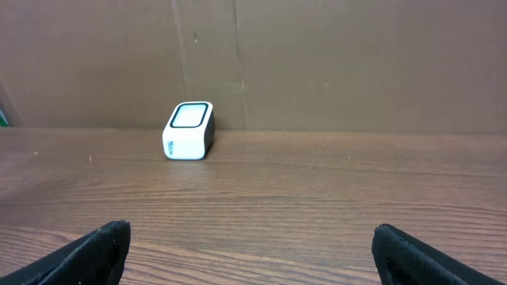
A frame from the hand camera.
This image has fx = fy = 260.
The white barcode scanner located at <188, 131> — how far ahead of the fingertips along the approach axis (cm)? Digits only. 41.2
How far must the arm move sideways so the gripper is aligned with the white barcode scanner located at <188, 131> (cm)? Digits only. Count right as positive. -13.0
